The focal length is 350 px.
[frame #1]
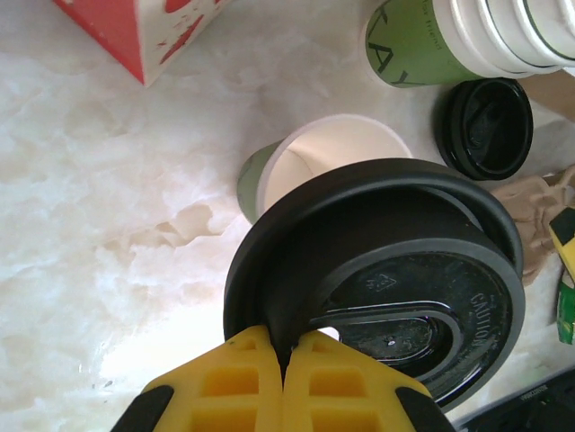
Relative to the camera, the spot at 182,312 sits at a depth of 264 millimetres.
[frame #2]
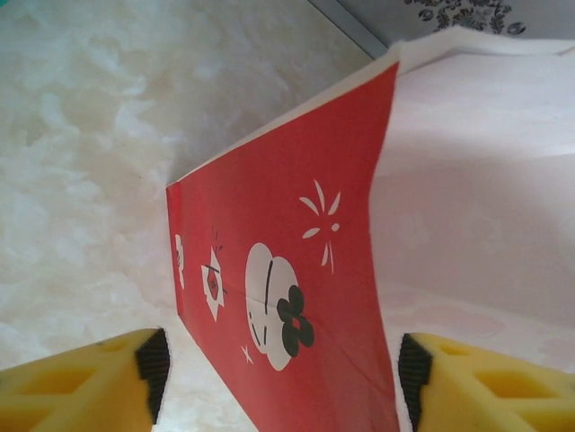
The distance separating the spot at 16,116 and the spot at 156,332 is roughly 244 millimetres.
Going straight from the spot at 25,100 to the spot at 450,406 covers 306 millimetres.
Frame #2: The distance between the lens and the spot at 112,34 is 270 millimetres.
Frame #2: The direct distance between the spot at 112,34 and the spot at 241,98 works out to 112 millimetres.
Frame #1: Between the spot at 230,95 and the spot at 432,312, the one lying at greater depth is the spot at 230,95.
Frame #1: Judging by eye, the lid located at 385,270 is 83 millimetres from the camera.
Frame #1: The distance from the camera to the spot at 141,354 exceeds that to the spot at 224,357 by 183 millimetres.
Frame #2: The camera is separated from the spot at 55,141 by 258 millimetres.
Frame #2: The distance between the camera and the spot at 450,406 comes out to 69 millimetres.
